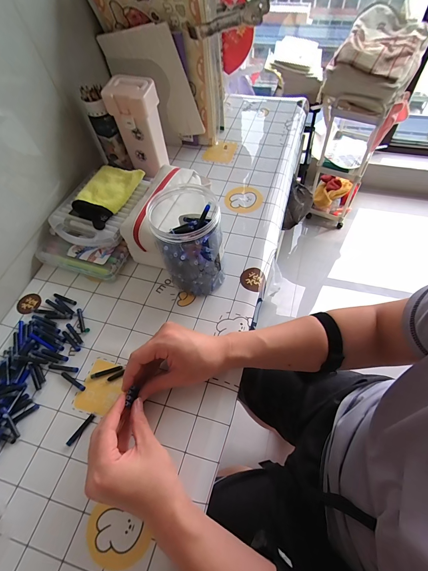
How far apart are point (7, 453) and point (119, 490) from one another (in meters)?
0.21

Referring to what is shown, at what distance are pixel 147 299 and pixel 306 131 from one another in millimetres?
1401

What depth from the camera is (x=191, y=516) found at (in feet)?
0.89

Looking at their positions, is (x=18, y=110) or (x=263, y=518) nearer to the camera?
(x=263, y=518)

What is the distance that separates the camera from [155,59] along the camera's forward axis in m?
0.61

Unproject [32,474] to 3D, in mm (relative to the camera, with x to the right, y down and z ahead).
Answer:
(-238, 251, 347)

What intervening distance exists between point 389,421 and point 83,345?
0.47 meters

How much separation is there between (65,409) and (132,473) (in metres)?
0.17

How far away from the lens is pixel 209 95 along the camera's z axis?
0.66 metres

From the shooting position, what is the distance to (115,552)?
0.29 metres

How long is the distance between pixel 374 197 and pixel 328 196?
0.43 metres

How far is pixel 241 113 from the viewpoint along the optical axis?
790mm

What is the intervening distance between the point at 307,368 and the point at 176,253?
26.1 cm

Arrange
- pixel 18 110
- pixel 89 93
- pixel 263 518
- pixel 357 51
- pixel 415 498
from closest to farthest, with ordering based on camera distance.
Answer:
pixel 415 498
pixel 263 518
pixel 18 110
pixel 89 93
pixel 357 51

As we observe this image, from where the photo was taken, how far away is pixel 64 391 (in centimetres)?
40.5

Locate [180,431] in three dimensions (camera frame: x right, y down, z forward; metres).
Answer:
(-0.046, 0.204, 0.361)

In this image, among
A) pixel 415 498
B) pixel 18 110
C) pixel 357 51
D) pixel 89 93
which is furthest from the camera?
pixel 357 51

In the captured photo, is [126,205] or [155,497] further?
[126,205]

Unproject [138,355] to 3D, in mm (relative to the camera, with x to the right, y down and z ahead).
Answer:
(-94, 92, 342)

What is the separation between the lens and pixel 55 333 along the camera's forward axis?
0.46 meters

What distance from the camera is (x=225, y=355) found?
0.36m

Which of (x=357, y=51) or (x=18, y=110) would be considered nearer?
(x=18, y=110)

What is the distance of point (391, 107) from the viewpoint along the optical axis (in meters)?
1.17
